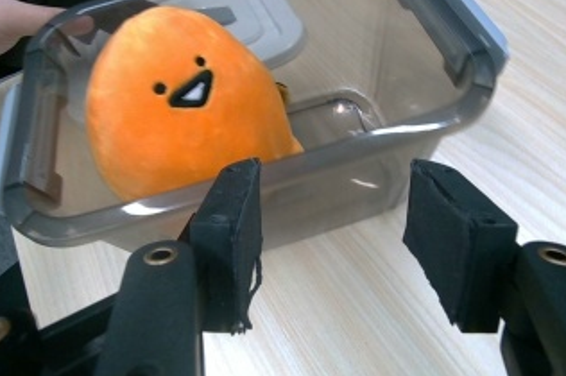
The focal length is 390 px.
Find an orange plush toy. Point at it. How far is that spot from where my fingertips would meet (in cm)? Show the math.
Where the fingertips would meet: at (332, 185), depth ≈ 11.2 cm
Orange plush toy: at (187, 115), depth ≈ 20.5 cm
Forward = object depth - fingertip depth = 20.5 - 11.2 = 9.3 cm
Right of the fingertips ≈ -6.9 cm
Down from the fingertips ≈ -3.1 cm
Total distance = √(forward² + right² + down²) = √(9.3² + (-6.9)² + (-3.1)²) = 12.0 cm
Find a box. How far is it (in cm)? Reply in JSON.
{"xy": [368, 29], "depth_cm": 29.7}
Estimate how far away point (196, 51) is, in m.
0.21
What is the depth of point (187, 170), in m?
0.21
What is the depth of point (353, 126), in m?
0.33
